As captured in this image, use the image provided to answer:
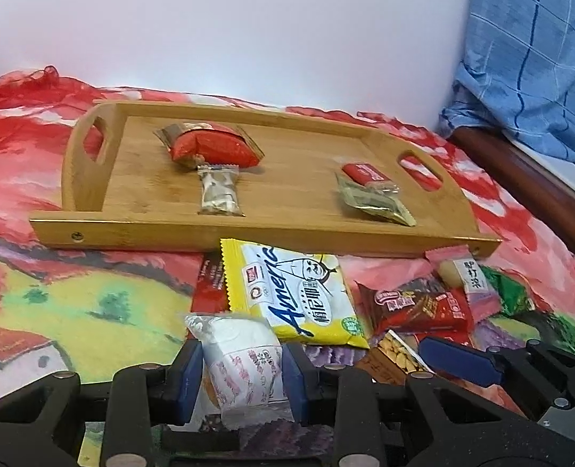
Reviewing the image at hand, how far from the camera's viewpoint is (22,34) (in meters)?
0.520

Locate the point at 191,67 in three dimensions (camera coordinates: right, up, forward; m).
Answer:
(-0.164, 0.298, 0.649)

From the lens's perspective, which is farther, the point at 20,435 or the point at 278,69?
the point at 278,69

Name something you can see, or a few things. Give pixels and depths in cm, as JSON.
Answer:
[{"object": "yellow packet", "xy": [296, 293], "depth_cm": 23.4}, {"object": "red snack", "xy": [213, 148], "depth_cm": 32.6}, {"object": "bench", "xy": [557, 205], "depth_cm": 52.0}, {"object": "blue checked cloth", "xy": [530, 51], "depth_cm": 67.5}, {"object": "white wrapped snack", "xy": [243, 365], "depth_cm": 13.9}, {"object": "wooden tray", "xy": [141, 233], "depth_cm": 23.8}]

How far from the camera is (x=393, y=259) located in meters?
0.303

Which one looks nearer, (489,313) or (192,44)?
(489,313)

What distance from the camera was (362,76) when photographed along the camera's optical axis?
28.83 inches

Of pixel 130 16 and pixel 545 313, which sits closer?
pixel 545 313

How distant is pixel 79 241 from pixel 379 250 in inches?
8.44

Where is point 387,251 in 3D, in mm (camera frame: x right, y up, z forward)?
(78, -14, 302)

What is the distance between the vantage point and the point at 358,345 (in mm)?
225

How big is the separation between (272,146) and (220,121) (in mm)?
84

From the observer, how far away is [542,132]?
0.731 metres

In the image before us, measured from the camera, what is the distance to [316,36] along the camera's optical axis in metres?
0.668

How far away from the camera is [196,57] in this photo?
64.2cm

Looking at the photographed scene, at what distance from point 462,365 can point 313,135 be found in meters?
0.352

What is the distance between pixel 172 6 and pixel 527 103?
2.371 ft

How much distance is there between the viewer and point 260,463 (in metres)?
0.060
